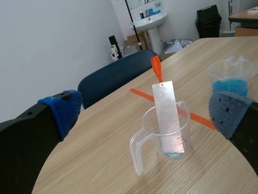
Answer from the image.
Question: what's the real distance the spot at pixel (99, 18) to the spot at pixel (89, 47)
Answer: 19.9 in

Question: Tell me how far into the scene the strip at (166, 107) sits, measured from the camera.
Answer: 12.9 in

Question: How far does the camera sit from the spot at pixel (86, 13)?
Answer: 67.9 in

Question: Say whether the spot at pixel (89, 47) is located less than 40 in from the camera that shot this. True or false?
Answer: False

